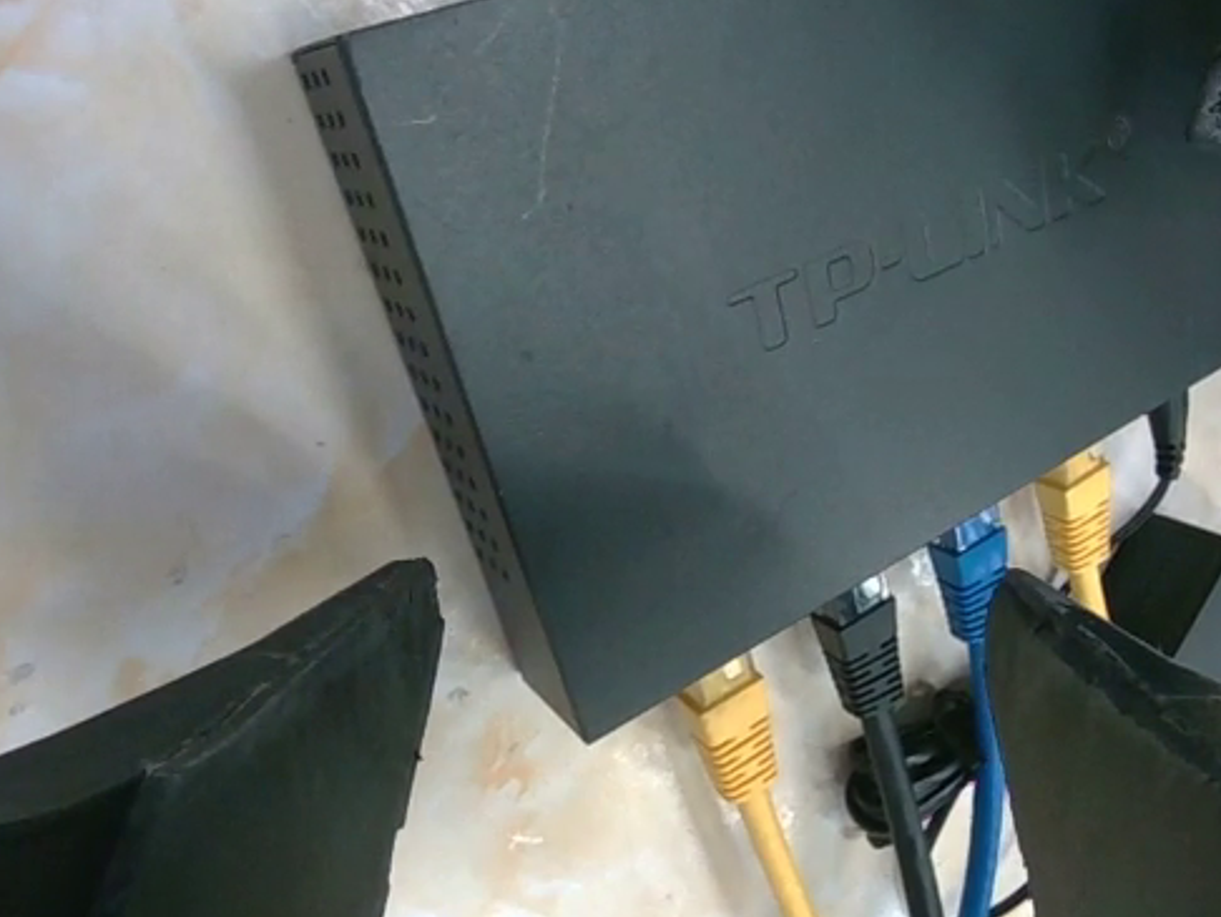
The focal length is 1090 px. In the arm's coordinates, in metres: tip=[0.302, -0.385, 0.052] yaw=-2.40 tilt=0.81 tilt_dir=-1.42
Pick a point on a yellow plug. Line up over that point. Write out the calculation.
Yellow plug: at (732, 697)
Going straight down, the gripper lands at: (667, 578)
Offset right in the picture ~ 0.017 m
Offset up in the picture ~ -0.025 m
Picture right, in the arm's axes = (cos(yaw), sin(yaw)) = (cos(-2.40), sin(-2.40)) = (-0.737, -0.675)
Picture up, in the arm's axes = (-sin(yaw), cos(yaw)) = (0.675, -0.737)
Move = offset right * picture right + offset up * picture up = 0.017 * (-0.737, -0.675) + (-0.025) * (0.675, -0.737) = (-0.029, 0.007) m
New position = tip + move = (0.302, -0.385) + (-0.029, 0.007) = (0.273, -0.378) m
Length of the move = sqrt((-0.029)**2 + 0.007**2) = 0.030 m
Lined up before moving (within 0.02 m)? 0.030 >= 0.02, so no
